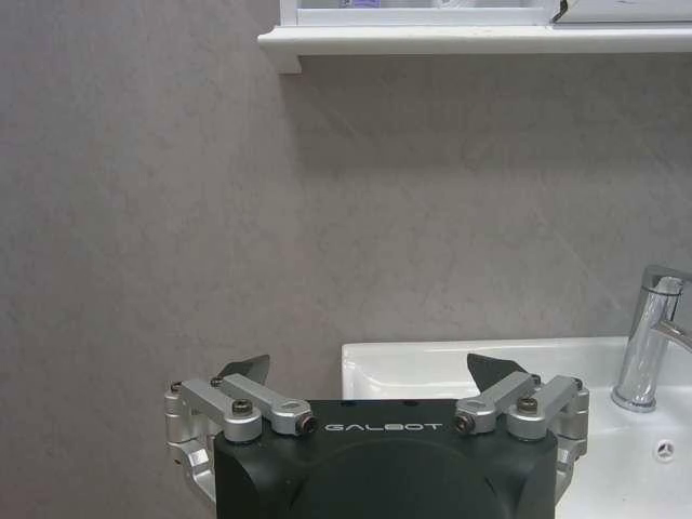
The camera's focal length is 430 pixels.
<question>How far is it from the spot at <128, 84> over to the spot at <274, 311>, in m? Format: JSON</question>
<answer>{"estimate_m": 0.352}</answer>
<question>distance from camera to the spot at <274, 311>, in m? Format: JSON</question>
<answer>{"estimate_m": 0.609}</answer>
<question>Which sits further from the lens, the spot at <213, 39> or the spot at <131, 334>? Format: JSON</question>
<answer>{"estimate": "spot at <131, 334>"}</answer>
<question>Tell me the distance from the viewpoint to the spot at <245, 353>. Answer in m. Format: JSON</question>
<answer>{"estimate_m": 0.623}</answer>
<question>Give me the range from the camera to the spot at <105, 226>. Answer in m. Format: JSON</question>
<answer>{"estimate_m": 0.578}</answer>
<question>what depth is the spot at <606, 161> at
Answer in m. Format: JSON</question>
<answer>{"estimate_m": 0.564}</answer>
<question>Let me know the depth of the spot at <128, 84>. Answer in m. Format: JSON</question>
<answer>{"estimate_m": 0.536}</answer>
